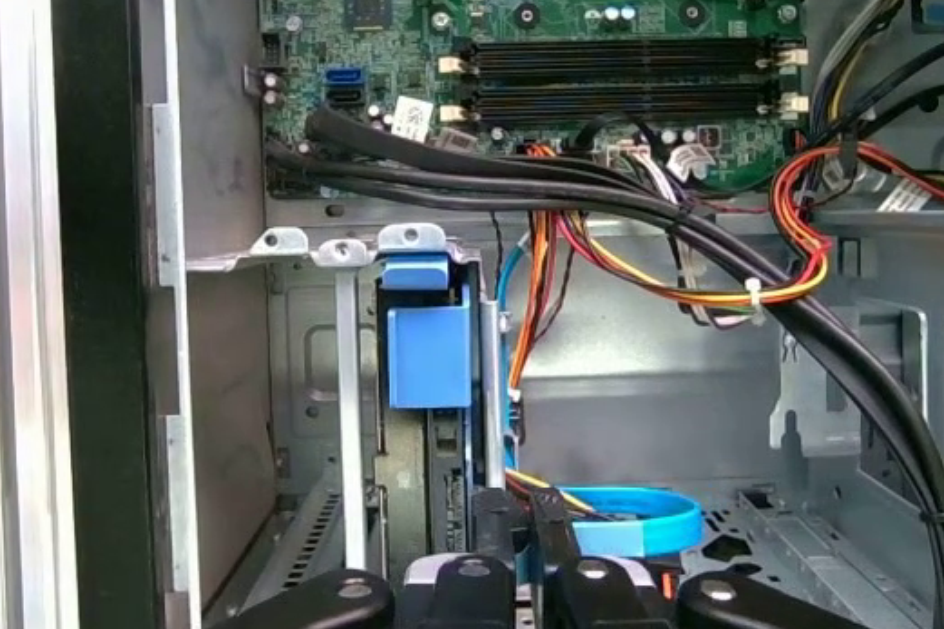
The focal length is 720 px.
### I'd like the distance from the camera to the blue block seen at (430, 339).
About 185 mm.

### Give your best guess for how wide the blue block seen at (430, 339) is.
About 21 mm.

